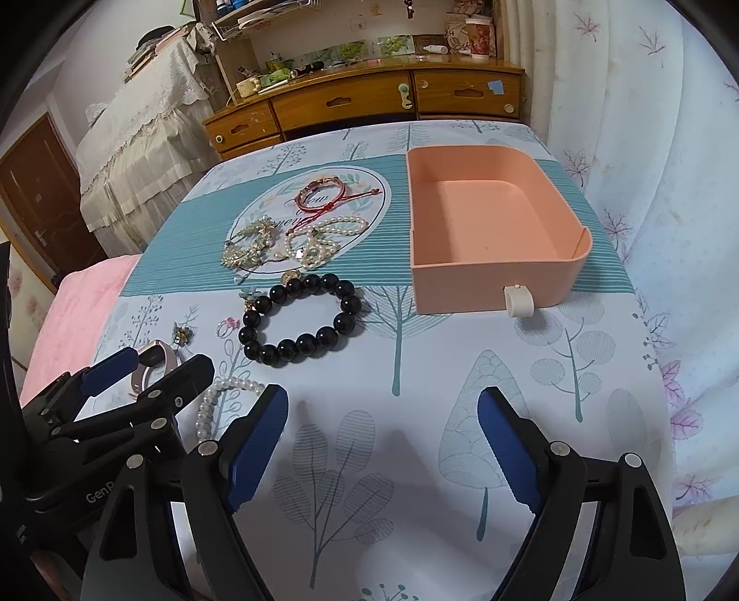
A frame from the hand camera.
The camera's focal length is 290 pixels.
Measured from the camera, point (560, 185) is 26.4 cm away.
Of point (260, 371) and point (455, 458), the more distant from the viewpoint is point (260, 371).
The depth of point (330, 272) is 23.9 cm.
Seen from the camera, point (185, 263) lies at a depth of 30.3 cm.
